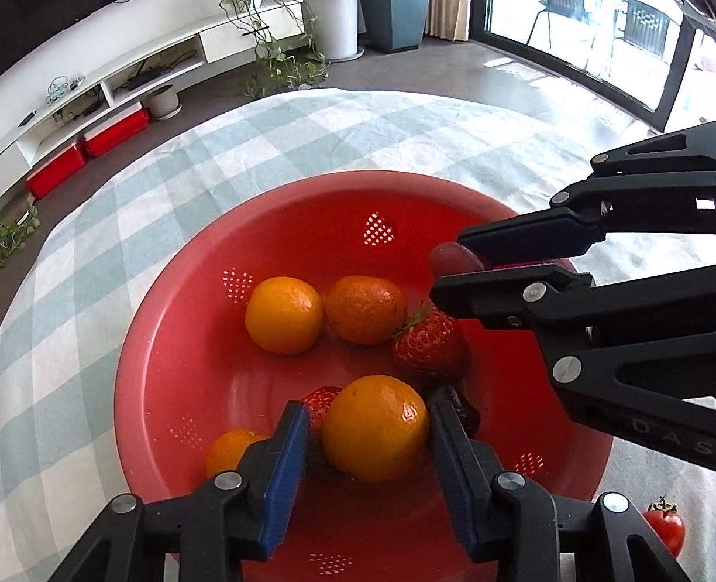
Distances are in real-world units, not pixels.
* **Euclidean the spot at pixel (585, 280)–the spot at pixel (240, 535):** 11 centimetres
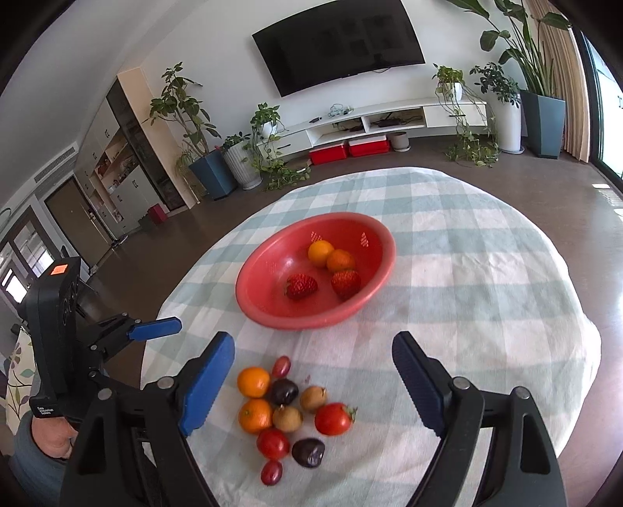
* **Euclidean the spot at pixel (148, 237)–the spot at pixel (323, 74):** 307 centimetres
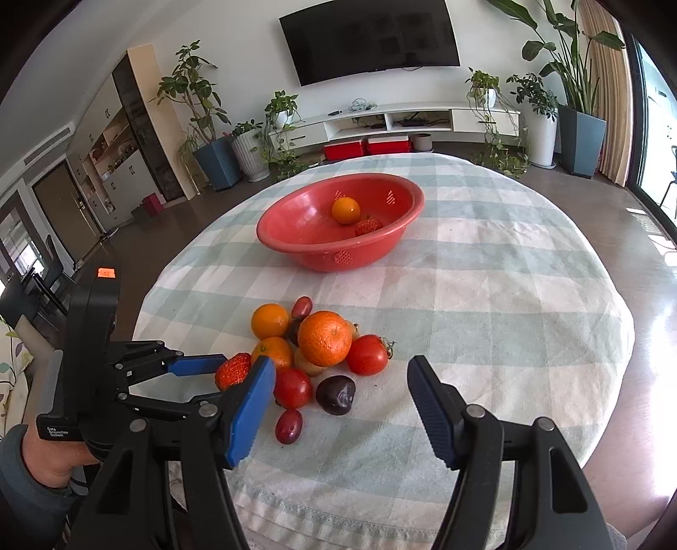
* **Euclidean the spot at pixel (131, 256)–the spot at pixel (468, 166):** 299 centimetres
